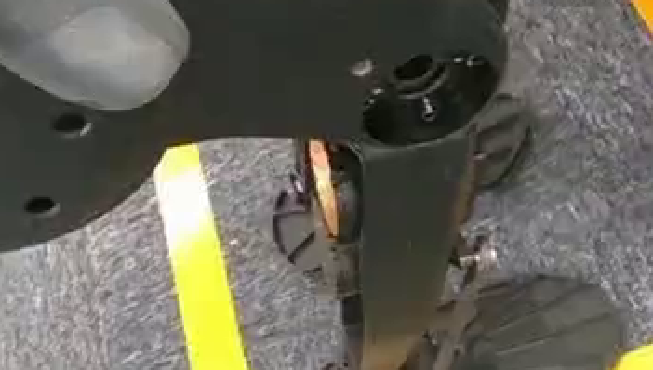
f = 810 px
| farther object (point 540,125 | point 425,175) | point 540,125 |
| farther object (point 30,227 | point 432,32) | point 432,32 |
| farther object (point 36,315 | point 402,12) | point 36,315 |
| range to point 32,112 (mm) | 194 |
